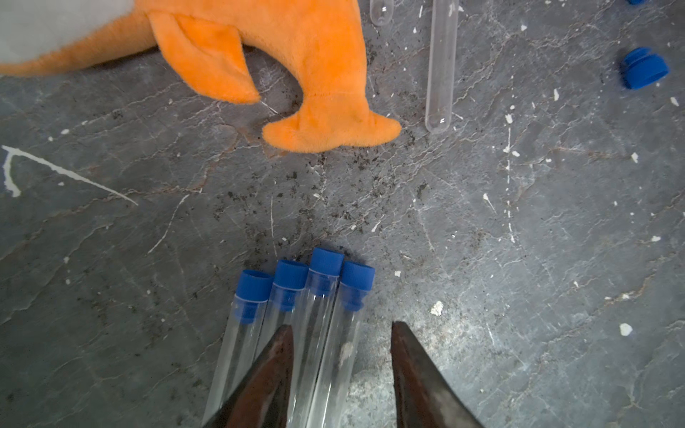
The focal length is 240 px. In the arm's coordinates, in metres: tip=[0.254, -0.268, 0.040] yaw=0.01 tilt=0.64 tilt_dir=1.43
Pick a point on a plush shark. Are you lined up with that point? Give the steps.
Plush shark: pixel (319, 74)
Spot straight below the gripper: (336, 318)
Error right in the image: about -0.011 m
Error up in the image: about 0.108 m
Image right, in the arm's axes = (cos(yaw), sin(yaw)) = (cos(0.01), sin(0.01)) = (1.000, 0.010)
Image up, in the arm's axes = (-sin(yaw), cos(yaw)) = (-0.010, 1.000)
Move = error right * image right + error up * image up = -0.011 * (1.000, 0.010) + 0.108 * (-0.010, 1.000) = (-0.012, 0.108) m
New position = tip + move = (0.254, -0.268) + (-0.012, 0.108) = (0.242, -0.160) m
Distance to move = sqrt((-0.012)^2 + 0.108^2) = 0.109 m
Lined up (within 0.02 m)? 0.109 >= 0.02, so no
